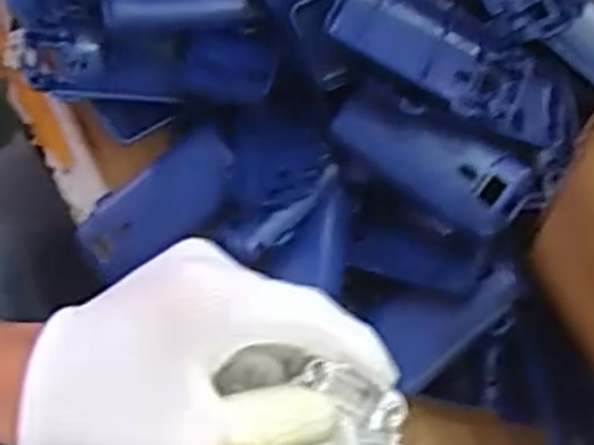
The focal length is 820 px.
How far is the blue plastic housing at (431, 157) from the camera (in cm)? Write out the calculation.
Edge pixels: (330, 125), (523, 207)
True size ~ 10.0 cm
Apparent size = sqrt((523 - 330)**2 + (207 - 125)**2) = 210 px
Depth = focal length * true size / apparent size = 820 * 10.0 / 210 = 39.0 cm
